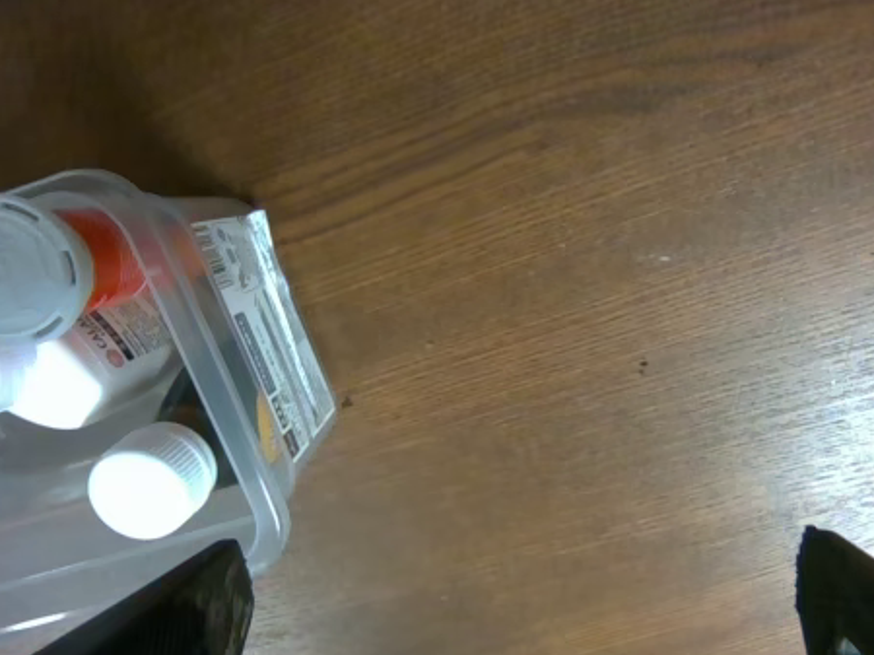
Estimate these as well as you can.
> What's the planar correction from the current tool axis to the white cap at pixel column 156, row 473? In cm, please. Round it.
left: 10 / down: 4
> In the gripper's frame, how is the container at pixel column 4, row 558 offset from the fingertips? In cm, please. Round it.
left: 23 / down: 14 / forward: 15
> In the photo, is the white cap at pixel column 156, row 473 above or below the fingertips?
above
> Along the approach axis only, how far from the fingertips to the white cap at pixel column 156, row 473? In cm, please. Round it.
7
